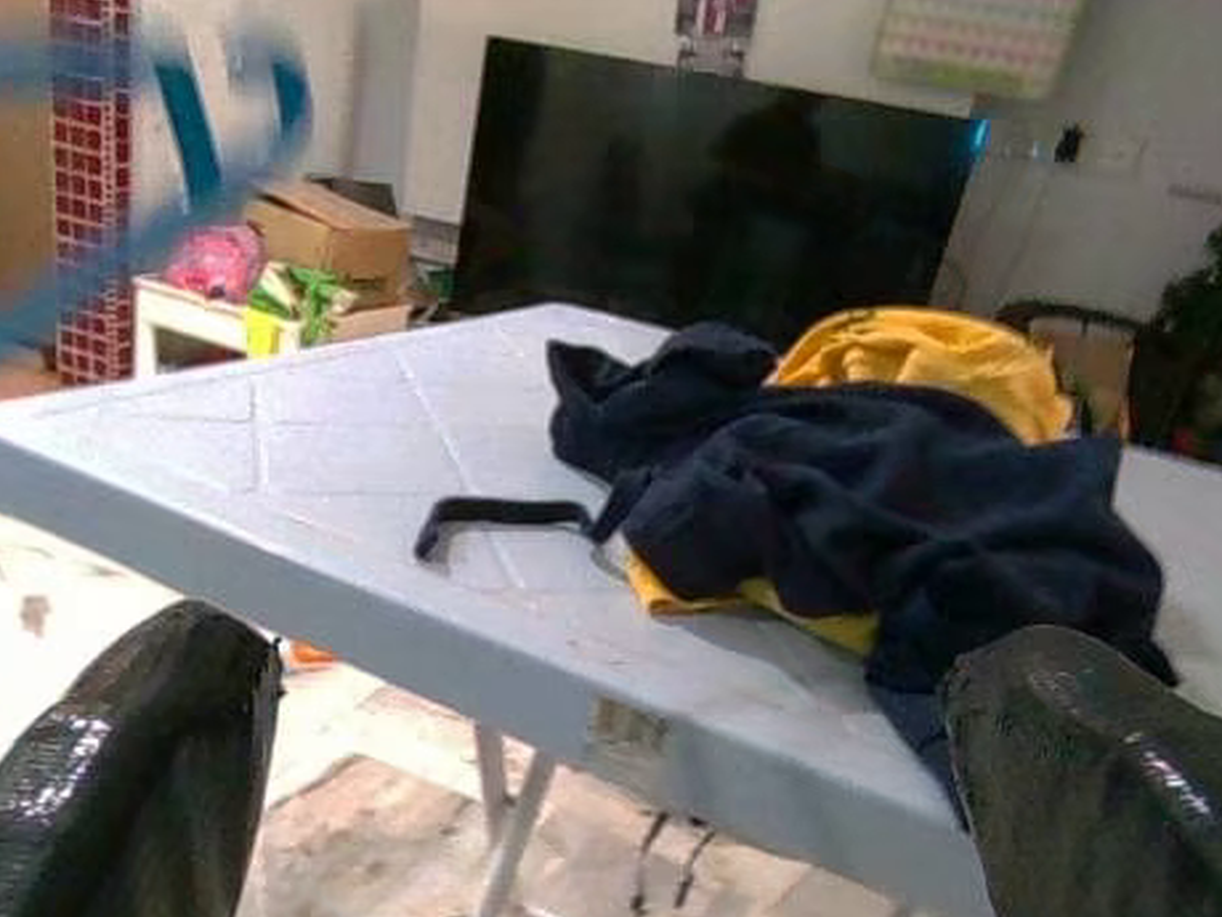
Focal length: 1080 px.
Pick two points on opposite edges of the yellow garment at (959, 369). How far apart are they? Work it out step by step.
True size: about 15.7 cm
Endpoints: (803, 333), (1067, 394)
Apparent size = sqrt((1067 - 803)^2 + (394 - 333)^2) = 271 px
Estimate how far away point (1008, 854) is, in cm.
9.1
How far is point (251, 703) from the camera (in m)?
0.091
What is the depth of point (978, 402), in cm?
48.9
